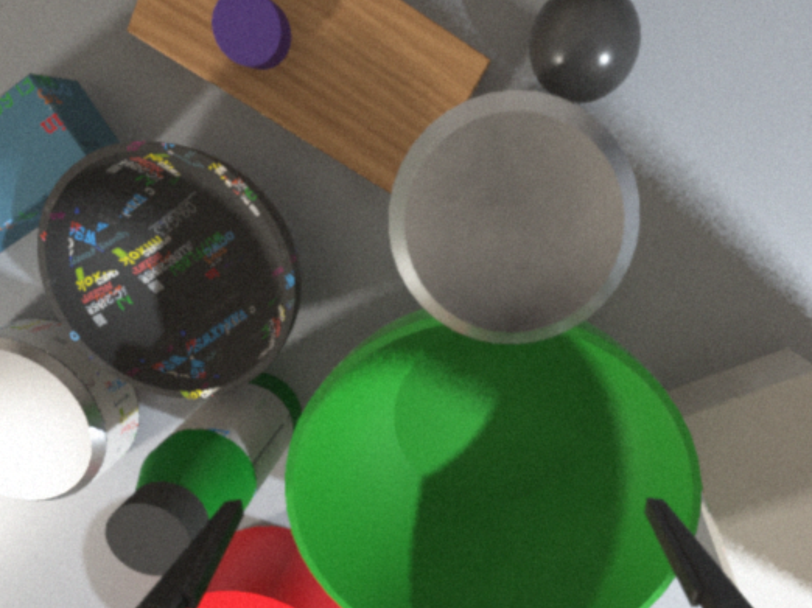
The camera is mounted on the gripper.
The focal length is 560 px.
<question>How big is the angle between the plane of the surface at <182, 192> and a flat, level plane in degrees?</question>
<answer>roughly 36 deg</answer>
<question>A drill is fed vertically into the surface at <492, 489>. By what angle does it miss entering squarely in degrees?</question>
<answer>roughly 0 deg</answer>
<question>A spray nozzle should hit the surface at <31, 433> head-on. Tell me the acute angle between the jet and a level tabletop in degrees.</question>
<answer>roughly 90 deg</answer>
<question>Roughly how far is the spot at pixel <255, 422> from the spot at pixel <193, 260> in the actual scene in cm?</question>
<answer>roughly 8.1 centimeters</answer>
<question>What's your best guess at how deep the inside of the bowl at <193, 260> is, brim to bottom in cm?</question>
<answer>roughly 3.8 centimeters</answer>
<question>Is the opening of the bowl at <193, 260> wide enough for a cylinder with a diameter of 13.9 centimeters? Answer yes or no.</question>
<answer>no</answer>
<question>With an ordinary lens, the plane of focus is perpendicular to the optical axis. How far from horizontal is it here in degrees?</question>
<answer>roughly 18 deg</answer>
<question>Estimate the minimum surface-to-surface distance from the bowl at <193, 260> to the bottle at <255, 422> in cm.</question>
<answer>roughly 0.5 centimeters</answer>
